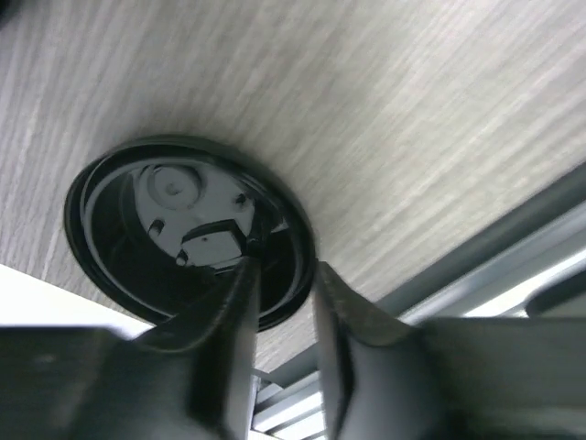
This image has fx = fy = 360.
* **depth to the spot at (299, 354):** 0.211 meters
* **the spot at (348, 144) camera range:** 0.120 meters
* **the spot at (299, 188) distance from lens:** 0.132 meters
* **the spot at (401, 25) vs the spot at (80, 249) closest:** the spot at (401, 25)
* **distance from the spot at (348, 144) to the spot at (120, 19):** 0.076 meters
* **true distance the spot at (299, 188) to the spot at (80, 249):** 0.089 meters
